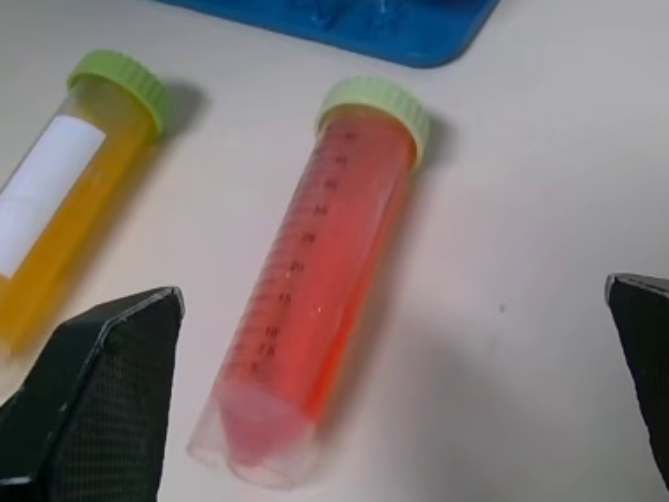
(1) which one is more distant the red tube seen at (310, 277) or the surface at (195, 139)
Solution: The surface at (195, 139).
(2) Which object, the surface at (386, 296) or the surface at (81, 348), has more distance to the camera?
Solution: The surface at (386, 296).
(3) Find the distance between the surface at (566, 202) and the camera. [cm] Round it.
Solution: 21 centimetres.
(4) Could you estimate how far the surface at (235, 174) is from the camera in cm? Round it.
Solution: 23 centimetres.
